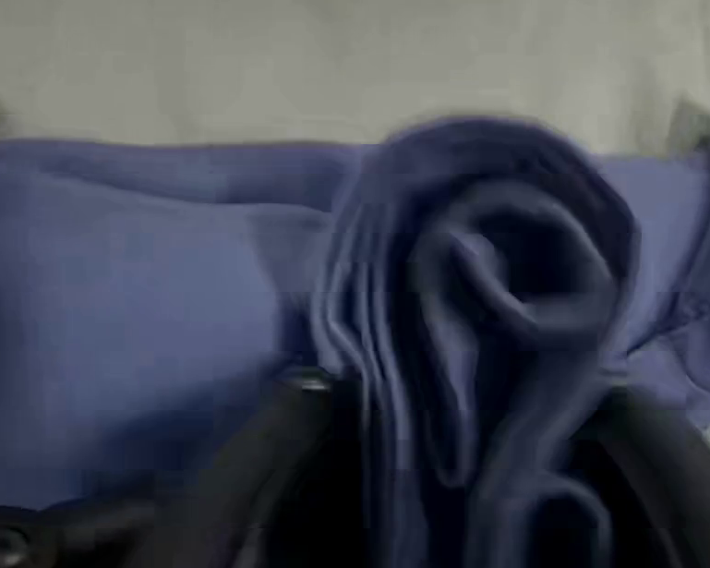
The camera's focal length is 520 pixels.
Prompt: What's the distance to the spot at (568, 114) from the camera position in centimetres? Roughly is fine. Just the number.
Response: 16

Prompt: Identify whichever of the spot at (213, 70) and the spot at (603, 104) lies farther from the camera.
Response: spot at (603, 104)

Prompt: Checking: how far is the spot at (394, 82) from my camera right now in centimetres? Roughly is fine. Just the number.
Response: 13

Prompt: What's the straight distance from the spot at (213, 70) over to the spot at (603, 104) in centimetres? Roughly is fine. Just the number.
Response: 14

